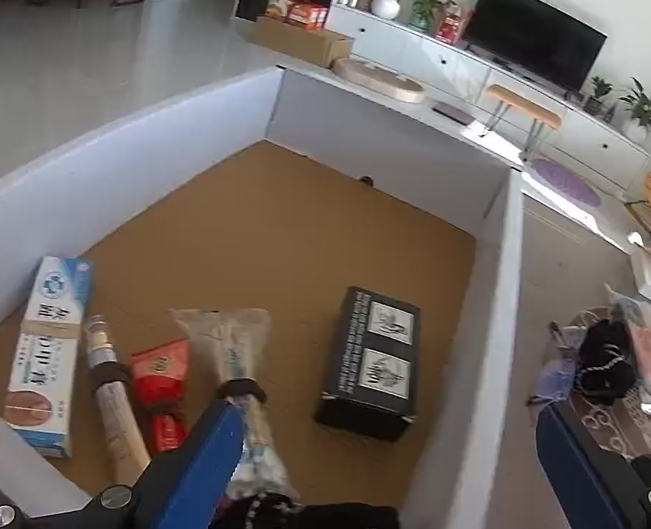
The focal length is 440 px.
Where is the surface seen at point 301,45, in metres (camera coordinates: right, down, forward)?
(-0.198, -1.454, 2.705)

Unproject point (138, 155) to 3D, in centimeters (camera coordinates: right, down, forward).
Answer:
(-15.3, -8.9, 33.0)

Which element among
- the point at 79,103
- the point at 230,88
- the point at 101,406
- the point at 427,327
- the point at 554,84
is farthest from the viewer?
the point at 554,84

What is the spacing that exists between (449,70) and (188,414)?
114.59 inches

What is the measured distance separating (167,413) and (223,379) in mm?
40

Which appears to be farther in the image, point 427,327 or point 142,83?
point 142,83

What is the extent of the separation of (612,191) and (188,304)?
9.885 ft

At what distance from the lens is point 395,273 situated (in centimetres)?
40.3

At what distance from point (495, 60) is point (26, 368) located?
310.1 cm

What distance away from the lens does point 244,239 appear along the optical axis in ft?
1.26

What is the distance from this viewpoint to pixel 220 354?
0.27 metres

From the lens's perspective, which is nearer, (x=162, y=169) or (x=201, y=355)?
(x=201, y=355)

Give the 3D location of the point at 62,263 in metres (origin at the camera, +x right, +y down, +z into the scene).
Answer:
(-0.185, -0.003, 0.271)

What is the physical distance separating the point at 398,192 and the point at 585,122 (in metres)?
2.60

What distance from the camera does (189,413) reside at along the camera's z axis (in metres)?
0.24

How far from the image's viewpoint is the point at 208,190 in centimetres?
42.6

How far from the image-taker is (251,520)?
172 millimetres

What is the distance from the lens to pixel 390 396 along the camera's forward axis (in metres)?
0.26

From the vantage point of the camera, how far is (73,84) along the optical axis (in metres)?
1.96

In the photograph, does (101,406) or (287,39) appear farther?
(287,39)

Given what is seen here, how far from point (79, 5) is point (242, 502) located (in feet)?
15.01

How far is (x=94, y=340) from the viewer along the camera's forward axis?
24.3cm

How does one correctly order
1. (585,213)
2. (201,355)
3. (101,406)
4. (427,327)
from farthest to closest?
1. (585,213)
2. (427,327)
3. (201,355)
4. (101,406)
